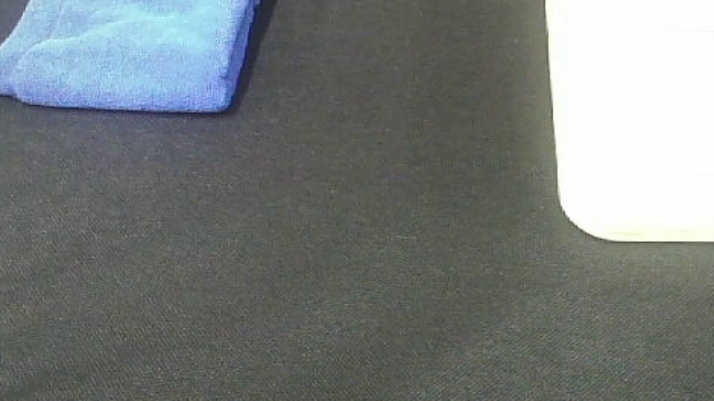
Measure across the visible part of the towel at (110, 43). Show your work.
Physical span ≈ 16.0 cm
Edges: (3, 43), (246, 43)
Span in pixels = 246 − 3 = 243 px
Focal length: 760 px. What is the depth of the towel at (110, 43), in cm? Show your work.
Depth = focal length × physical span / span in pixels = 760 × 16.0 / 243 = 50.0 cm
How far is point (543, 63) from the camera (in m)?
0.506
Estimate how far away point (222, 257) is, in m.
0.424
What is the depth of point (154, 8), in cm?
53.4
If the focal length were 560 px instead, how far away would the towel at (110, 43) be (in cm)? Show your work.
Depth = focal length × physical span / span in pixels = 560 × 16.0 / 243 = 36.9 cm
